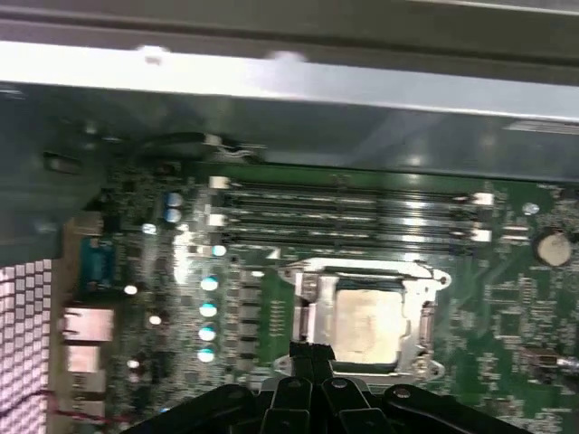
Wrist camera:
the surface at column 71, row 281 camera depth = 18.9 centimetres
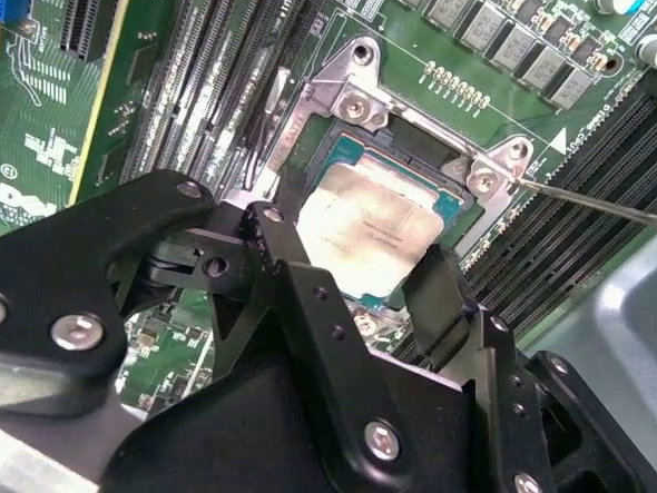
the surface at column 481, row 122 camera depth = 13.1 centimetres
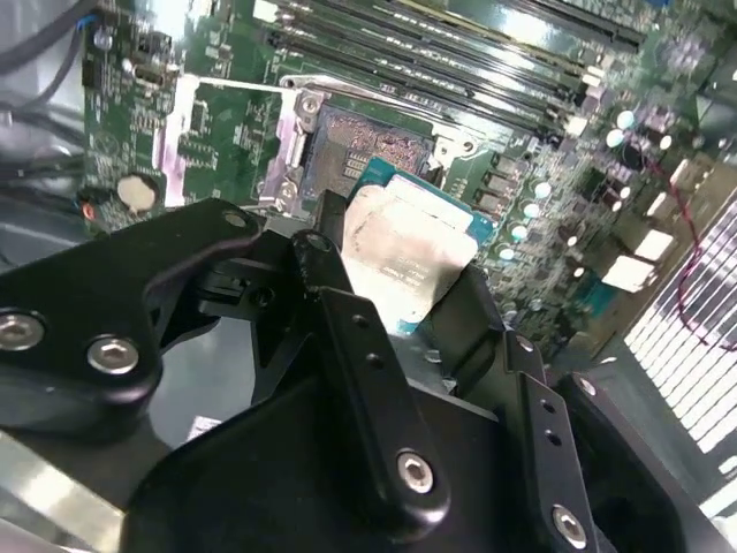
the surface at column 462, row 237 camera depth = 14.4 centimetres
